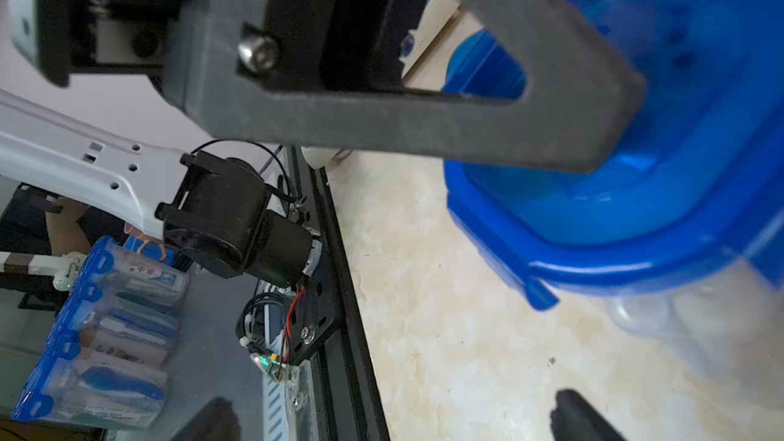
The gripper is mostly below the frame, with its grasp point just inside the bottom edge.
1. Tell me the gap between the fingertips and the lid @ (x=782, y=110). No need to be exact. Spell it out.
Nine centimetres.
